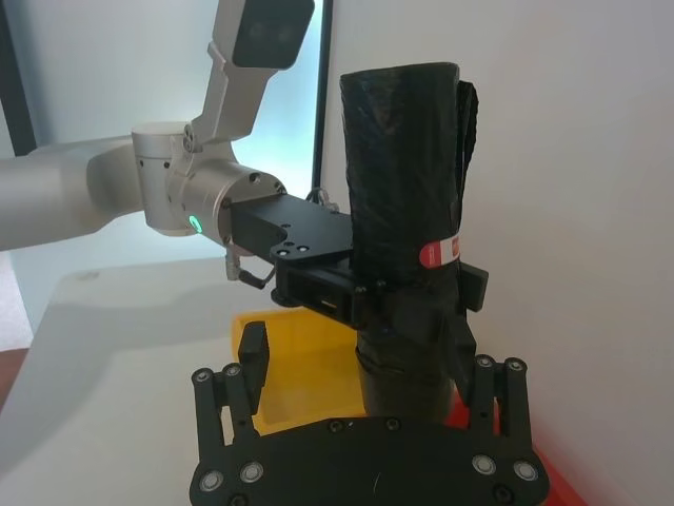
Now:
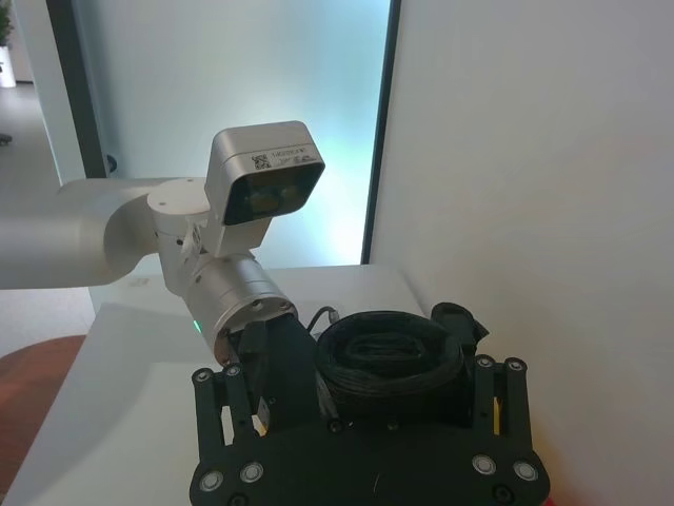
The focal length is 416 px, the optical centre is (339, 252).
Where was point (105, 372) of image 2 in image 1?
[65, 357]
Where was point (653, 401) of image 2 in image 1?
[566, 299]
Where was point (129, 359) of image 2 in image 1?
[89, 344]
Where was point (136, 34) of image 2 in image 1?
[70, 28]
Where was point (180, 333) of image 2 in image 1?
[140, 317]
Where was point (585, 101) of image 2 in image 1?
[497, 72]
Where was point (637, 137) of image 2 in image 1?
[538, 94]
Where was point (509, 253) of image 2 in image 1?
hidden
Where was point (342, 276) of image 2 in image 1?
hidden
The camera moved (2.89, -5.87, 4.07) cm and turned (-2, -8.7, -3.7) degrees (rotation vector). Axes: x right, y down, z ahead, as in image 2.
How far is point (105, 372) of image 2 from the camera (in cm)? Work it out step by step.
Match in image 1: (65, 357)
Lens distortion: small
Without the rotation = (65, 357) rotated by (2, 8.7, 3.7) degrees = (144, 319)
Shift in y = 319 − 372 = -53 px
Pixels from centre = 319 − 252 = 67 px
Depth = (focal length × move down − pixels from centre × move ahead) ÷ shift = (416 × (-5.87) − 67 × 4.07) ÷ (-53) = (-2441.92 − 272.69) ÷ (-53) = -2714.61 ÷ (-53) = 51.2 cm
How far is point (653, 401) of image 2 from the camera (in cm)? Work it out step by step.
Match in image 1: (566, 299)
Lens distortion: small
Without the rotation = (566, 299) rotated by (2, 8.7, 3.7) degrees = (651, 307)
Shift in y = 307 − 401 = -94 px
Pixels from centre = 307 − 252 = 55 px
Depth = (focal length × move down − pixels from centre × move ahead) ÷ shift = (416 × (-5.87) − 55 × 4.07) ÷ (-94) = (-2441.92 − 223.85) ÷ (-94) = -2665.77 ÷ (-94) = 28.4 cm
